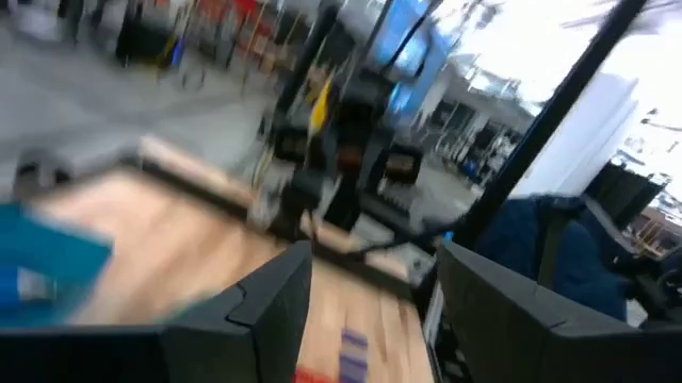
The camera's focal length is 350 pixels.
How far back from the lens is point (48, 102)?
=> About 2528 mm.
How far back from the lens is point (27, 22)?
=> About 3148 mm.
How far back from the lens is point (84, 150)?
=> About 2221 mm.
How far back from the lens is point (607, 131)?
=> About 2977 mm.
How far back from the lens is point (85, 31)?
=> About 3401 mm.
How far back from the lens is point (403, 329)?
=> About 694 mm.
